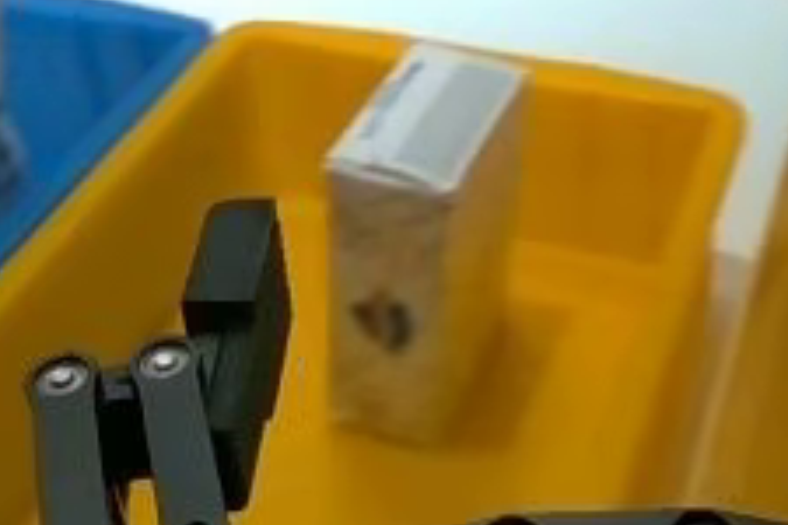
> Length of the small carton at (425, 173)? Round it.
About 11 cm.
